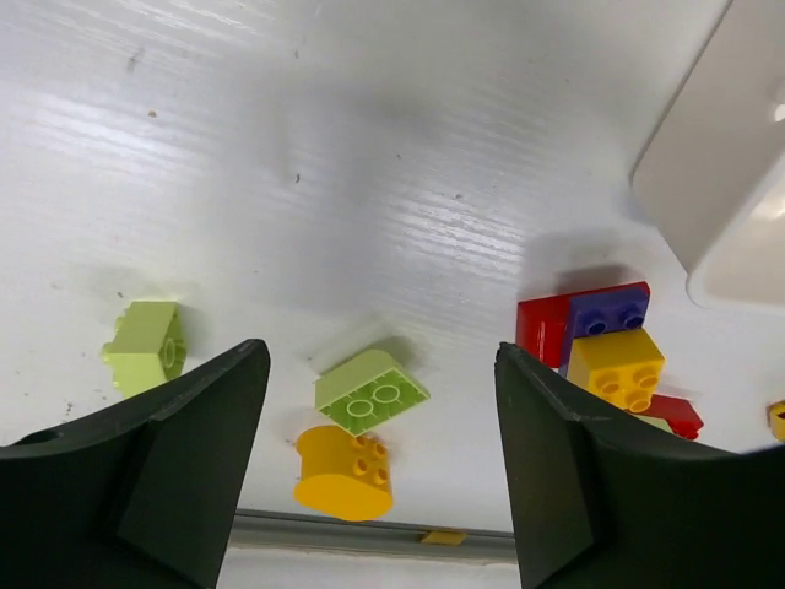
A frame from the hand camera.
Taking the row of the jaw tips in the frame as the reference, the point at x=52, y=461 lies below it.
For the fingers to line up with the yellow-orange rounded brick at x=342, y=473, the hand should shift 21 millimeters to the left.
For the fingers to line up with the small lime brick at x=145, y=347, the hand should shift 93 millimeters to the left.
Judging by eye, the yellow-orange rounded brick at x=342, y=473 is 259 millimeters from the camera.
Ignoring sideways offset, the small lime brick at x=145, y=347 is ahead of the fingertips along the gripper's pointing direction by 23 millimeters.
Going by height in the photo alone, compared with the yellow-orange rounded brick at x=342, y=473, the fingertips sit higher.
